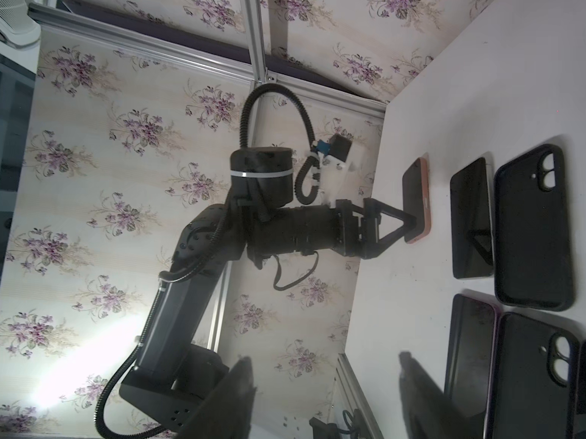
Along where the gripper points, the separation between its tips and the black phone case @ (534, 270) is 14.6 cm.
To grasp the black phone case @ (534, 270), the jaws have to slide right.
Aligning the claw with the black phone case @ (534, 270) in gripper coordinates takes 20.9 cm to the right and 6.2 cm down.
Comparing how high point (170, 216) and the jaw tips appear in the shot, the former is higher.
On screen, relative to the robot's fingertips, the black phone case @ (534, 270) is higher.
